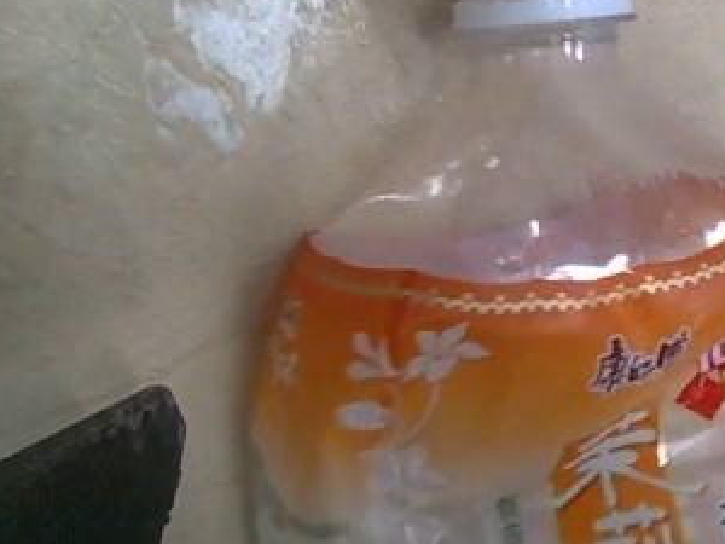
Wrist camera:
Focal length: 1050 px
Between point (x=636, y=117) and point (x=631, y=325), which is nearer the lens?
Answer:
point (x=631, y=325)
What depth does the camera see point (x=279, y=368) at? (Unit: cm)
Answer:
17.0
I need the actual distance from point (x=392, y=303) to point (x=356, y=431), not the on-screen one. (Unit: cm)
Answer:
2.0
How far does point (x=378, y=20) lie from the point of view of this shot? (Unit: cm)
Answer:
18.0
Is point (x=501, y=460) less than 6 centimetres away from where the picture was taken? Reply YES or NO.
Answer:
NO
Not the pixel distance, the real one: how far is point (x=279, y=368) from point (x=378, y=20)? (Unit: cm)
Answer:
6.1
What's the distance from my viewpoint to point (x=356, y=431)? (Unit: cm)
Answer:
15.8
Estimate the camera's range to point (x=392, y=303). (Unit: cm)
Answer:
15.4
